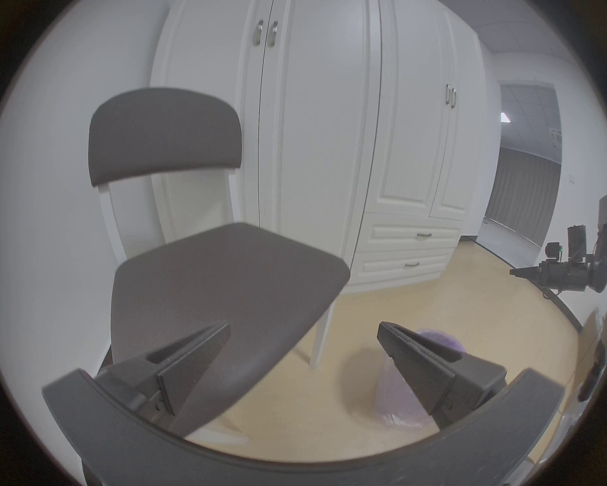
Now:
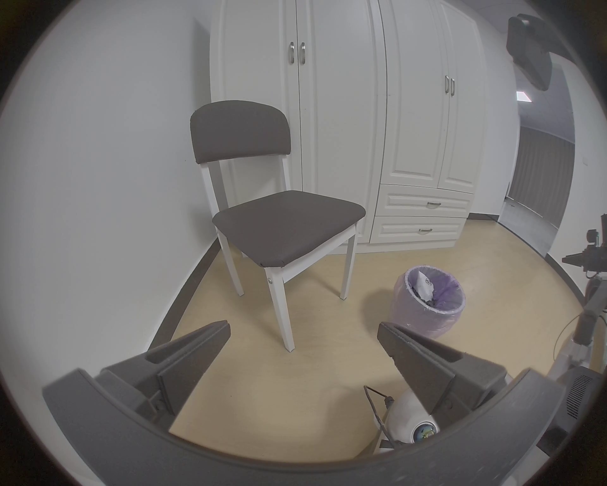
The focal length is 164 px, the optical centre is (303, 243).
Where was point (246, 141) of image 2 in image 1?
[166, 147]
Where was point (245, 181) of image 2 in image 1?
[182, 205]
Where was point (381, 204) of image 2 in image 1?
[364, 237]
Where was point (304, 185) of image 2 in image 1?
[261, 213]
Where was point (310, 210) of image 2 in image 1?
[252, 275]
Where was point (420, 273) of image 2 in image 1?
hidden
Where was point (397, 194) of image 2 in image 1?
[384, 225]
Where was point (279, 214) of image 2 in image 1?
[195, 283]
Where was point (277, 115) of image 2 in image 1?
[223, 109]
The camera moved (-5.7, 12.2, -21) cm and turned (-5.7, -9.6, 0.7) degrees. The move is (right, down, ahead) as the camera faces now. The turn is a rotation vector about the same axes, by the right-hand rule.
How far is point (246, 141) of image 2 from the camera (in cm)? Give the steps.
Same point in image 1: (166, 147)
Lens distortion: too large to triangulate
Estimated depth: about 49.2 cm
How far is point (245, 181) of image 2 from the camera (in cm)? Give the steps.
Same point in image 1: (182, 205)
Lens distortion: too large to triangulate
Estimated depth: about 74.1 cm
